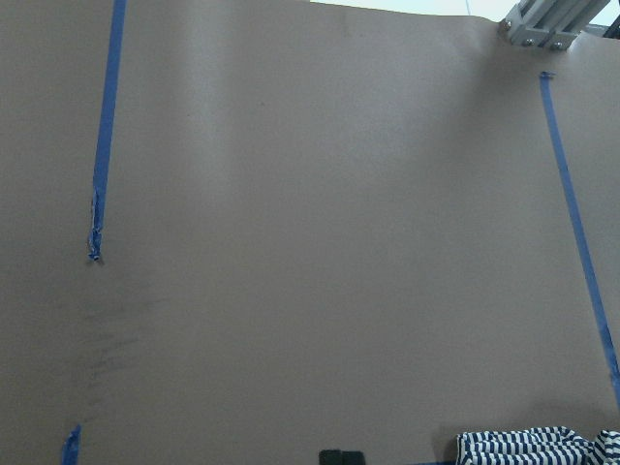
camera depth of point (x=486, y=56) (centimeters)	44
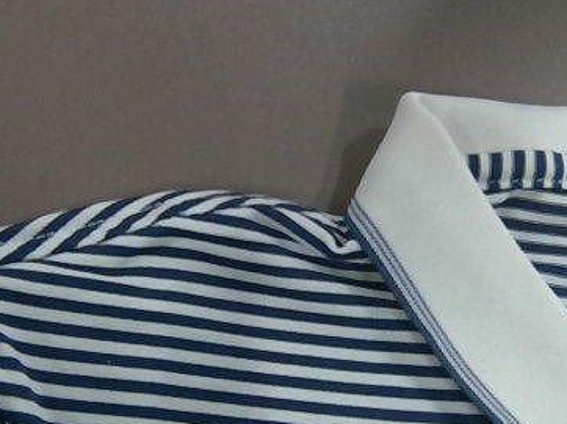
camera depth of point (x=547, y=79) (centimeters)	25
